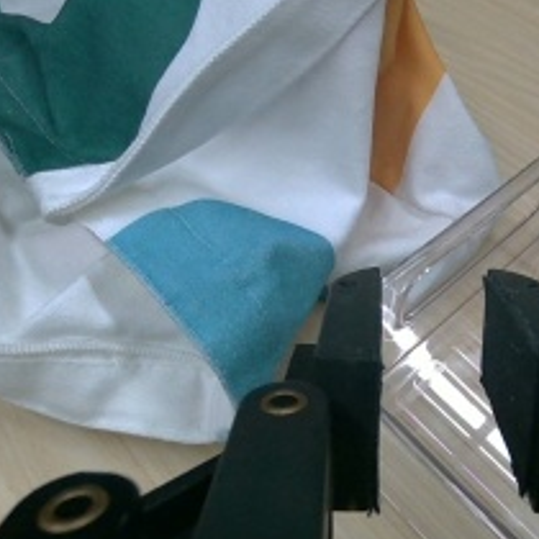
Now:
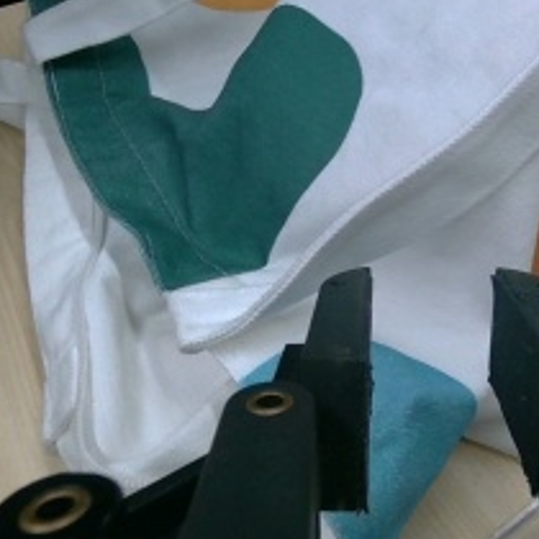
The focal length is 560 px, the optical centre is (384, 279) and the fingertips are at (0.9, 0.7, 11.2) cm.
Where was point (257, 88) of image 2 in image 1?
out of view
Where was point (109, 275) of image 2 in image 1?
out of view
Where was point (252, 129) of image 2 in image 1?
[104, 25]
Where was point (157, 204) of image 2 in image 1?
[18, 111]
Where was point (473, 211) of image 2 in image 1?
[312, 76]
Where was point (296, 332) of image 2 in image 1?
[162, 202]
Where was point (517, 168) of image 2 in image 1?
[344, 32]
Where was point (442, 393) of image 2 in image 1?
[300, 242]
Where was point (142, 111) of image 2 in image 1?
out of view
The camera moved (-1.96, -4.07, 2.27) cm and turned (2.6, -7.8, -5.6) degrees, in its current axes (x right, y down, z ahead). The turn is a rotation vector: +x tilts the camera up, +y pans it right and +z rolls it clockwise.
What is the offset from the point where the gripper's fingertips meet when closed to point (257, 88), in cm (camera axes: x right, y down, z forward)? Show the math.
Match in image 1: out of view, so can't triangulate
Depth ≈ 21.0 cm
Right of the camera = (x - centre x) × depth / focal length = (257 - 384) × 21.0 / 560 = -4.8 cm
Down from the camera = (y - centre y) × depth / focal length = (88 - 279) × 21.0 / 560 = -7.2 cm
Offset = (right, down, depth) - fingertips = (-4.8, -7.2, 21.0) - (0.9, 0.7, 11.2) = (-5.7, -7.9, 9.8) cm
Would the fingertips close on that exact spot? no
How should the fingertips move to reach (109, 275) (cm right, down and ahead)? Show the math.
Match in image 1: out of view, so can't triangulate
Depth ≈ 21.9 cm
Right of the camera = (x - centre x) × depth / focal length = (109 - 384) × 21.9 / 560 = -10.8 cm
Down from the camera = (y - centre y) × depth / focal length = (275 - 279) × 21.9 / 560 = -0.2 cm
Offset = (right, down, depth) - fingertips = (-10.8, -0.2, 21.9) - (0.9, 0.7, 11.2) = (-11.7, -0.9, 10.7) cm
Would the fingertips close on that exact spot? no
